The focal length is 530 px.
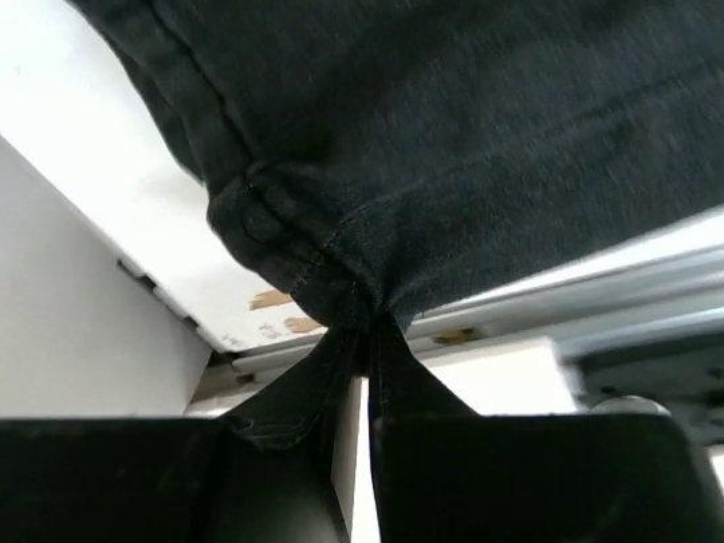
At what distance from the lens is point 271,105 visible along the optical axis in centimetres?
14.3

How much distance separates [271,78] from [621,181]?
0.101 metres

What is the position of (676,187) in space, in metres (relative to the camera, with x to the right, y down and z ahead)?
(0.091, -0.025, 0.148)

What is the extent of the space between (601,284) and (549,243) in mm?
40

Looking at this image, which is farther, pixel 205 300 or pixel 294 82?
pixel 205 300

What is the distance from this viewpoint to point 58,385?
0.731 feet

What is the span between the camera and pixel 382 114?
0.464ft

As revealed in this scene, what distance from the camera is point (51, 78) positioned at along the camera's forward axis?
0.490ft

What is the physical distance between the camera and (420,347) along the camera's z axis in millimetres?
229

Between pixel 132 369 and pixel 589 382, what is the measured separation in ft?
0.677

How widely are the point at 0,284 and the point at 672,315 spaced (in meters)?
0.252

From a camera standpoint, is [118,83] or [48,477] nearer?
[48,477]

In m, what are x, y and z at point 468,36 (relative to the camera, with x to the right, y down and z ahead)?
(0.026, -0.058, 0.128)

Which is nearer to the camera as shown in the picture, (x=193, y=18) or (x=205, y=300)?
(x=193, y=18)

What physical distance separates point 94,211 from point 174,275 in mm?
37

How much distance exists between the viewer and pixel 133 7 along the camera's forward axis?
129 mm

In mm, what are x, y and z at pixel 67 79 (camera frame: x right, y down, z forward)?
(-82, -53, 149)

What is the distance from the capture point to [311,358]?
10.8 cm

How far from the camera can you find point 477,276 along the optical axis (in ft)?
0.560

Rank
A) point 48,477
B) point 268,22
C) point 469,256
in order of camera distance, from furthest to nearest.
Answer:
1. point 469,256
2. point 268,22
3. point 48,477

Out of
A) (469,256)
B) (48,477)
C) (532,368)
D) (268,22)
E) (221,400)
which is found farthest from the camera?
(221,400)

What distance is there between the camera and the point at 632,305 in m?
0.192

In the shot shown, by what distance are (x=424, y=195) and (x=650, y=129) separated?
0.063 metres
